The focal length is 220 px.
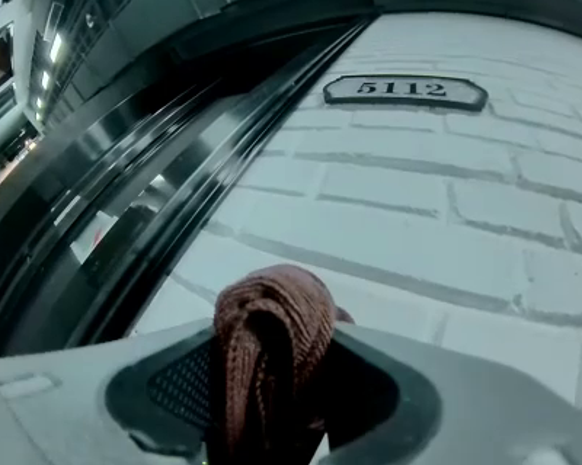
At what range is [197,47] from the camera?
1742 millimetres

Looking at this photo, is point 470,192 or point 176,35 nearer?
point 470,192

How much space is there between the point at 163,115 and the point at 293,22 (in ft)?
4.42

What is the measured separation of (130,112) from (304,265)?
7.568ft

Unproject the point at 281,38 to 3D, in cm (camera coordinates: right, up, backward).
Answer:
(-3.4, 103.6, -91.6)

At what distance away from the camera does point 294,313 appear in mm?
78

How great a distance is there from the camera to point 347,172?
0.23 meters

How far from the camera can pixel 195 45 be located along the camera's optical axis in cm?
172.7

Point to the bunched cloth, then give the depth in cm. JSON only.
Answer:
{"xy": [275, 314], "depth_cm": 7.6}

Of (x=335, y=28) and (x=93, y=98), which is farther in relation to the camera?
(x=93, y=98)

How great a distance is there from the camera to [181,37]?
1558mm

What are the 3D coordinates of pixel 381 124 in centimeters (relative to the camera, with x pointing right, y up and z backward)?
(12.4, 14.3, -26.4)

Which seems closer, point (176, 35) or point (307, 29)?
point (307, 29)

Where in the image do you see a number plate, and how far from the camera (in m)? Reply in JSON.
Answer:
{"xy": [402, 92], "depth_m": 0.289}

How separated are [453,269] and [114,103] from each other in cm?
256.6

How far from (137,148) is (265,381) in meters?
1.16

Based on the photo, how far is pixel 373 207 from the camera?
196mm

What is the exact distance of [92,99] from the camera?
53.54 inches

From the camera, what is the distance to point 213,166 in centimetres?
24.7
